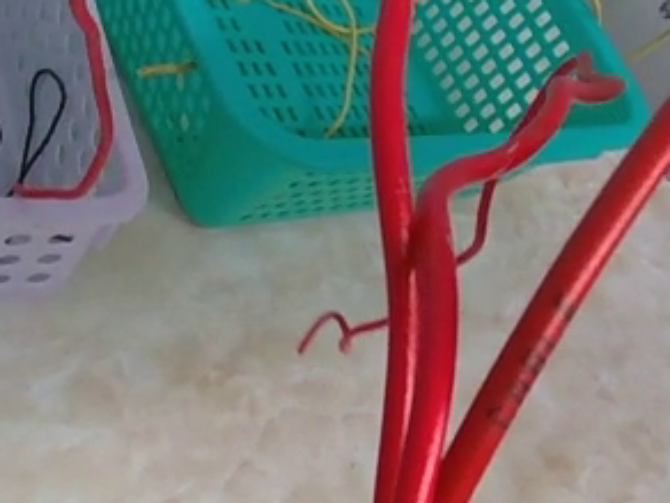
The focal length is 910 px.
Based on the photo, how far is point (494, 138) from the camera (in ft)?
1.314

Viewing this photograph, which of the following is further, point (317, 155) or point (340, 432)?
point (340, 432)

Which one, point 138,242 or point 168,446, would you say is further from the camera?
point 138,242

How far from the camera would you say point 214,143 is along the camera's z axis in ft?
1.219

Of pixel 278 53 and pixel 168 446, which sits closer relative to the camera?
pixel 168 446

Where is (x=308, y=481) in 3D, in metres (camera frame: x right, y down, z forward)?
(-0.011, 0.098, 0.378)

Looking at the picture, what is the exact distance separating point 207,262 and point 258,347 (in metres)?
0.046

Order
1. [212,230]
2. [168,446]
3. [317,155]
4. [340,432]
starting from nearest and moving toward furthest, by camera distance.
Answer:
[317,155], [168,446], [340,432], [212,230]

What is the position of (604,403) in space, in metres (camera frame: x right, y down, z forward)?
(0.153, 0.086, 0.501)

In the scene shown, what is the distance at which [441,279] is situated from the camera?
0.072 m

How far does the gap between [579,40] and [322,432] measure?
0.846ft

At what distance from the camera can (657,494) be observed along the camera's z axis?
1.584 ft

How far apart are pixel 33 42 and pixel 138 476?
183 mm

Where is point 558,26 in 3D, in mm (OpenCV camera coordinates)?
(123, -123, 505)

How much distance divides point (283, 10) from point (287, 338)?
0.703ft

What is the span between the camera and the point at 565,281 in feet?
0.221

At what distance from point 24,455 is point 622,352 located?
354 mm

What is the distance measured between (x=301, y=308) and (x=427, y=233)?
35.6 cm

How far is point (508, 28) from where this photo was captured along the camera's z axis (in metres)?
0.526

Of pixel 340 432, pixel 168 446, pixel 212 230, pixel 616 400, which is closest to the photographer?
pixel 168 446

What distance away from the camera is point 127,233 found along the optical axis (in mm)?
402

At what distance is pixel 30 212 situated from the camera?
0.287 meters

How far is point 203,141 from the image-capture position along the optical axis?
381 millimetres
